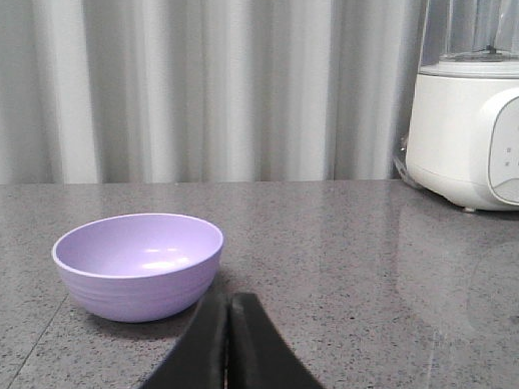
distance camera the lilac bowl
The lilac bowl sits 0.452 meters from the camera.
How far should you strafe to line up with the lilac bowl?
With respect to the gripper tips, the lateral displacement of the lilac bowl is 0.077 meters to the left.
